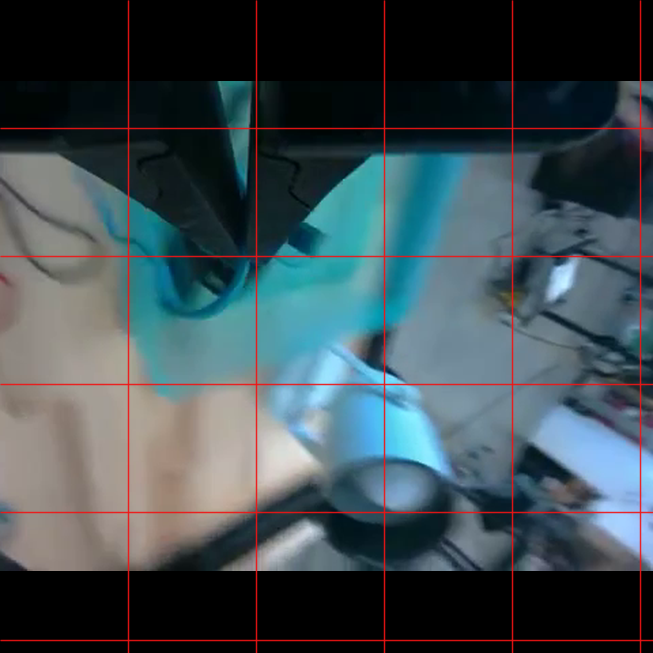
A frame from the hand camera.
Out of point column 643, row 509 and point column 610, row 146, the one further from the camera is point column 643, row 509.
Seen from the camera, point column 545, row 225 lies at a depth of 293 cm.
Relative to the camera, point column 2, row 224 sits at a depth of 21 cm.
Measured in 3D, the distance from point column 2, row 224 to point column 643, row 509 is 604 cm.
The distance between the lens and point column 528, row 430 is 549 cm.
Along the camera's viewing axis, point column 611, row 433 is 515 cm out.
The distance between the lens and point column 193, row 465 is 43 cm.
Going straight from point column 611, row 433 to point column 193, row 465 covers 583 cm.
